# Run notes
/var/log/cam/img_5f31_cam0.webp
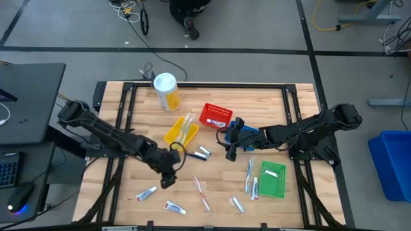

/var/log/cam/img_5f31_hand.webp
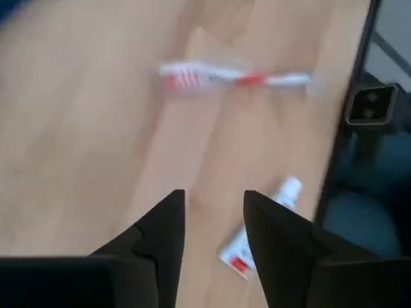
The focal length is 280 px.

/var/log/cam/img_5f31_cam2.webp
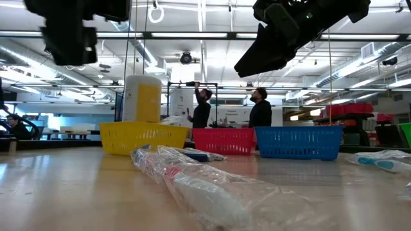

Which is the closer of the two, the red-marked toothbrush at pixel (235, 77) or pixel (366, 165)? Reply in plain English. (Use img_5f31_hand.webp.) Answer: I'd say the red-marked toothbrush at pixel (235, 77).
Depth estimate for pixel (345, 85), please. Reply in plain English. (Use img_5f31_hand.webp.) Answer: 316mm, roughly.
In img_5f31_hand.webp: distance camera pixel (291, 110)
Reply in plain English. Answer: Pixel (291, 110) sits about 277mm away.
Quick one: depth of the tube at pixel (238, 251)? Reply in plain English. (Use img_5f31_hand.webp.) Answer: 243mm, roughly.
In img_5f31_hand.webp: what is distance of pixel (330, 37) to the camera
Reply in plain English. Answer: I'd say 302mm.
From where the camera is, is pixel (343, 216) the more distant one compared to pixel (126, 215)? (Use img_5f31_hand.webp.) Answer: yes
